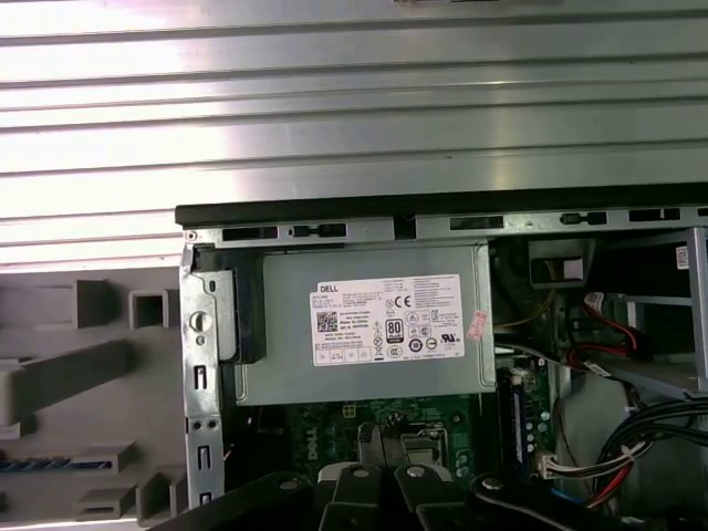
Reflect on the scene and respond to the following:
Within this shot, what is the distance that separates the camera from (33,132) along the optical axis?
0.38m

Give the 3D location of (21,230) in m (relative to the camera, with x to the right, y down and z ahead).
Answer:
(-0.289, -0.036, 0.378)

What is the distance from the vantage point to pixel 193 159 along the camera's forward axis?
0.38 metres

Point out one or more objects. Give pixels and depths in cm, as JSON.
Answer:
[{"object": "grey plastic holder", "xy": [112, 425], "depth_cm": 36.7}]

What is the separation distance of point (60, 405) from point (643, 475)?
50.6 cm

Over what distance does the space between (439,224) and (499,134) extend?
0.22 meters

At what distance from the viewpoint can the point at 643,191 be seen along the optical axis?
21.7cm

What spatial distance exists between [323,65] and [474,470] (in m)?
0.37

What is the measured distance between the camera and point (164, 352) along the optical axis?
371 millimetres

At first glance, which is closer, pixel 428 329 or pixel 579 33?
pixel 428 329

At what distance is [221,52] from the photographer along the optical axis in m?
0.39

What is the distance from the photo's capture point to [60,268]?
0.38 m

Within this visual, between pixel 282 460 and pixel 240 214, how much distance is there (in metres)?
0.17

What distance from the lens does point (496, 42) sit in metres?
0.39

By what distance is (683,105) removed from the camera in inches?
15.38

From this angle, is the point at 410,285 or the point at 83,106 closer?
the point at 410,285

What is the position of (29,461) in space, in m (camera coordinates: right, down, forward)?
(-0.266, 0.157, 0.357)
